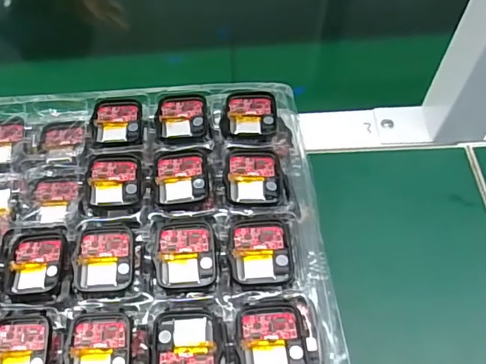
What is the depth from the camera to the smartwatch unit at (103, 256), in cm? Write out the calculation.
Opposite edges: (103, 230), (103, 291)
True size across the line of sight ≈ 4.0 cm
Size in pixels = 291 - 230 = 61 px
Focal length ≈ 470 px
Distance = focal length · true size / size in pixels = 470 · 4.0 / 61 = 30.8 cm
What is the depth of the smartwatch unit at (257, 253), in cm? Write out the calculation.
Opposite edges: (260, 223), (260, 285)
True size across the line of sight ≈ 3.8 cm
Size in pixels = 285 - 223 = 62 px
Distance = focal length · true size / size in pixels = 470 · 3.8 / 62 = 28.8 cm
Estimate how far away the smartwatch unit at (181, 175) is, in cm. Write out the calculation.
Opposite edges: (181, 153), (181, 204)
True size across the line of sight ≈ 3.5 cm
Size in pixels = 204 - 153 = 51 px
Distance = focal length · true size / size in pixels = 470 · 3.5 / 51 = 32.3 cm
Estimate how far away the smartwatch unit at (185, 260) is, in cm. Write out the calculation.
Opposite edges: (186, 225), (185, 288)
True size across the line of sight ≈ 4.0 cm
Size in pixels = √((186 - 185)² + (288 - 225)²) = 63 px
Distance = focal length · true size / size in pixels = 470 · 4.0 / 63 = 29.8 cm
